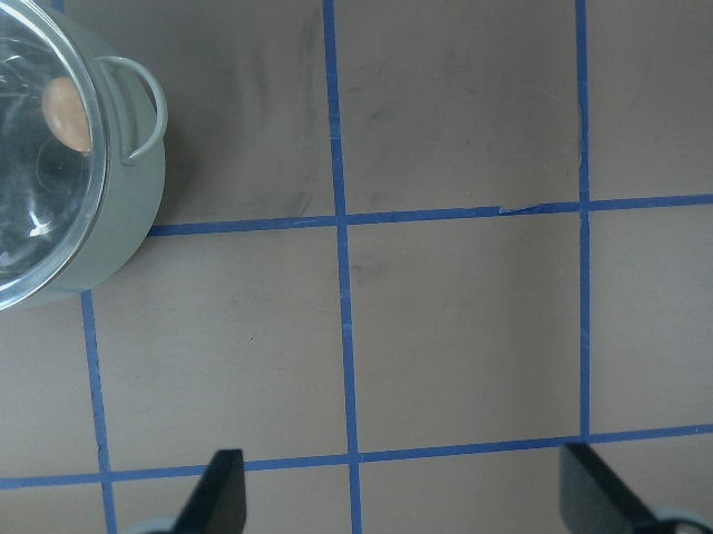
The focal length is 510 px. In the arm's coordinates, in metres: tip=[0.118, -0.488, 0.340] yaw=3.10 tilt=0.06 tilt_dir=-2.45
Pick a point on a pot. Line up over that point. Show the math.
Pot: at (62, 214)
Where the gripper would land: (357, 308)
Error right in the image: about -0.248 m
Error up in the image: about 0.093 m
Image right, in the arm's axes = (cos(yaw), sin(yaw)) = (cos(3.10), sin(3.10)) = (-0.999, 0.042)
Image up, in the arm's axes = (-sin(yaw), cos(yaw)) = (-0.042, -0.999)
Move = error right * image right + error up * image up = -0.248 * (-0.999, 0.042) + 0.093 * (-0.042, -0.999) = (0.244, -0.103) m
Goal = tip + move = (0.118, -0.488) + (0.244, -0.103) = (0.362, -0.591) m
Length of the move = sqrt(0.244^2 + (-0.103)^2) = 0.265 m
Lined up before the move (within 0.02 m)? 0.265 >= 0.02, so no
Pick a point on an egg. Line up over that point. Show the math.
Egg: at (62, 110)
Where the gripper would land: (357, 308)
Error right in the image: about -0.224 m
Error up in the image: about 0.169 m
Image right, in the arm's axes = (cos(yaw), sin(yaw)) = (cos(3.10), sin(3.10)) = (-0.999, 0.042)
Image up, in the arm's axes = (-sin(yaw), cos(yaw)) = (-0.042, -0.999)
Move = error right * image right + error up * image up = -0.224 * (-0.999, 0.042) + 0.169 * (-0.042, -0.999) = (0.217, -0.178) m
Goal = tip + move = (0.118, -0.488) + (0.217, -0.178) = (0.335, -0.666) m
Length of the move = sqrt(0.217^2 + (-0.178)^2) = 0.281 m
Lined up before the move (within 0.02 m)? 0.281 >= 0.02, so no
